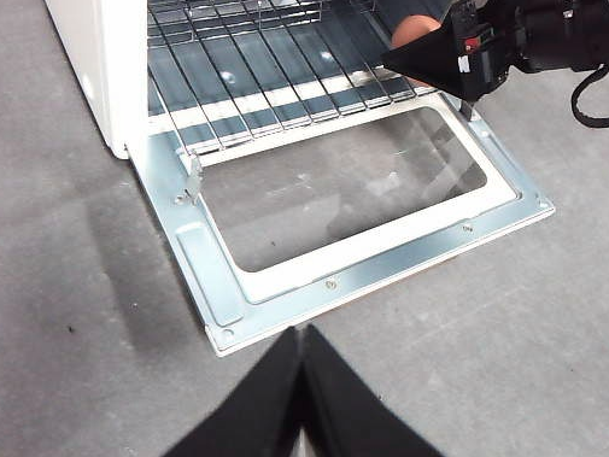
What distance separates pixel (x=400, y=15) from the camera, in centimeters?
Roughly 52.0 cm.

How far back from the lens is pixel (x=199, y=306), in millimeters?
Roughly 338 mm.

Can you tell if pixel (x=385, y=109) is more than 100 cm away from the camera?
No.

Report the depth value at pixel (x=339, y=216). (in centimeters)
Roughly 44.1 cm.

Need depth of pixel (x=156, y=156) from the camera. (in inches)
Roughly 15.3 in.

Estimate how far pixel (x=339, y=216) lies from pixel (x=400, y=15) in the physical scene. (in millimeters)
Roughly 220 mm.

